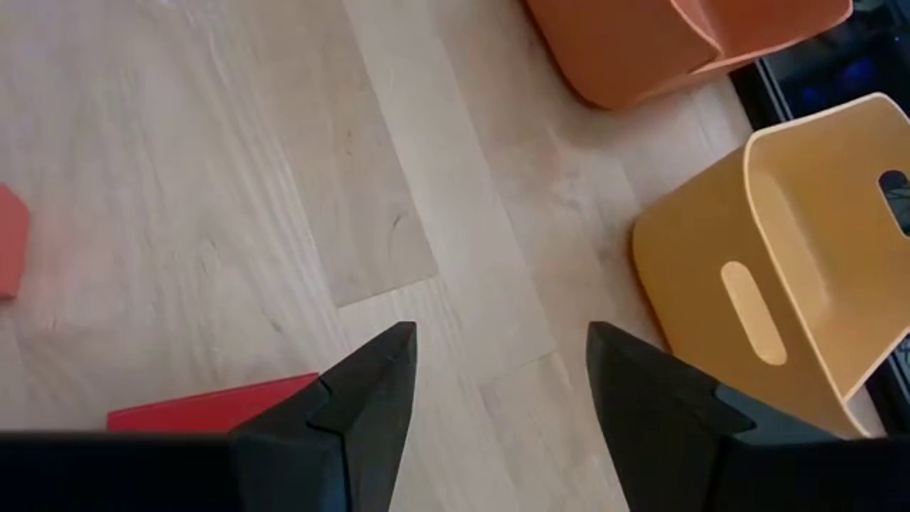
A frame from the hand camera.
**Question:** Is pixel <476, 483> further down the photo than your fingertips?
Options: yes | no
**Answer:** yes

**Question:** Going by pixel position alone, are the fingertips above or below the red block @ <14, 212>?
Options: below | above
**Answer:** below

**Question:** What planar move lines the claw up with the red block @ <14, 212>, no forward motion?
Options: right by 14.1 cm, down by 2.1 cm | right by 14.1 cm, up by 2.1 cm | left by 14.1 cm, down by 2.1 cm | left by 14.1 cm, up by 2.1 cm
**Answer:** left by 14.1 cm, up by 2.1 cm

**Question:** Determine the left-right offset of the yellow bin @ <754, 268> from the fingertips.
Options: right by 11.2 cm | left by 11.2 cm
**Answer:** right by 11.2 cm

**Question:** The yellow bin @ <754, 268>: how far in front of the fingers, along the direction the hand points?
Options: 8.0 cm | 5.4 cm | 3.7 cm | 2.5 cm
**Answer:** 8.0 cm

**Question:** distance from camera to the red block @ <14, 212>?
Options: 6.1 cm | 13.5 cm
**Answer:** 13.5 cm

